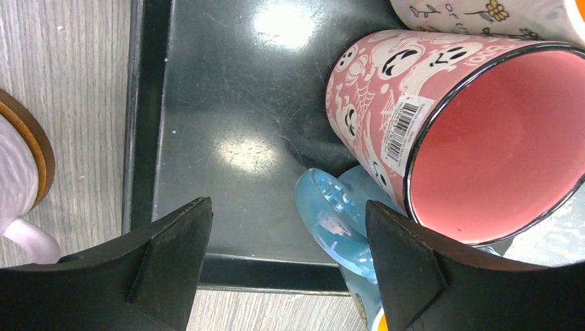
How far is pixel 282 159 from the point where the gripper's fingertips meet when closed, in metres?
0.08

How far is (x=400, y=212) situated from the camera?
127 mm

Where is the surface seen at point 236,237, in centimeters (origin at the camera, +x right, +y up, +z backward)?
(-4.7, -5.9, -25.2)

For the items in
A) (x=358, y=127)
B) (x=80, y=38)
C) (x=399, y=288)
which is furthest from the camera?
(x=80, y=38)

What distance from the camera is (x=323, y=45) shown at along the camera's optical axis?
19.5 cm

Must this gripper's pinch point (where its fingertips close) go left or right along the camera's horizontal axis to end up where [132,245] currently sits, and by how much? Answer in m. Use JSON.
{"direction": "left", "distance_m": 0.042}

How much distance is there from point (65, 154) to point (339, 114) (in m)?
0.18

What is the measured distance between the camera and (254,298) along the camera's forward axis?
0.29 m

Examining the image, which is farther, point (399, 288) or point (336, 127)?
point (336, 127)

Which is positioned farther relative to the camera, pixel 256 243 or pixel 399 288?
pixel 256 243

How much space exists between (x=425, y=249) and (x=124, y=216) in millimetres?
190

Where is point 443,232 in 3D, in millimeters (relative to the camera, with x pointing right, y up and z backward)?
(65, -28, -127)

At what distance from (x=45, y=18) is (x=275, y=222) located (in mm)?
199

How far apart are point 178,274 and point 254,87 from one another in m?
0.13

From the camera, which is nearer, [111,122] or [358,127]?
[358,127]

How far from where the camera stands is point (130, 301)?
0.07 meters

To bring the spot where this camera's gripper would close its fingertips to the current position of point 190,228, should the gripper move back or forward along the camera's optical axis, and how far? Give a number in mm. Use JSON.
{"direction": "back", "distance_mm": 32}

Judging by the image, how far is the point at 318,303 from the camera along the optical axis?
309 mm

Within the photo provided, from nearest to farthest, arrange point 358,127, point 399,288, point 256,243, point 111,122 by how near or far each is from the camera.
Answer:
point 399,288 < point 358,127 < point 111,122 < point 256,243

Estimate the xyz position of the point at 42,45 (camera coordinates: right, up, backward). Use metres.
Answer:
(-0.144, 0.070, -0.170)

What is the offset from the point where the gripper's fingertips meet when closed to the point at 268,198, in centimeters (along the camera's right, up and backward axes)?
(-1.7, -0.7, -9.1)

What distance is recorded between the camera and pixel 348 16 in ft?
0.62

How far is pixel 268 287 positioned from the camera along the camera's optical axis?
0.25 meters

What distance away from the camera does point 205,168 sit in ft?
0.72

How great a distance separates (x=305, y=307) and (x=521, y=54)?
287 mm

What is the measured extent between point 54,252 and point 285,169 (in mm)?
160

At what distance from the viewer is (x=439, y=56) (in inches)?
4.50
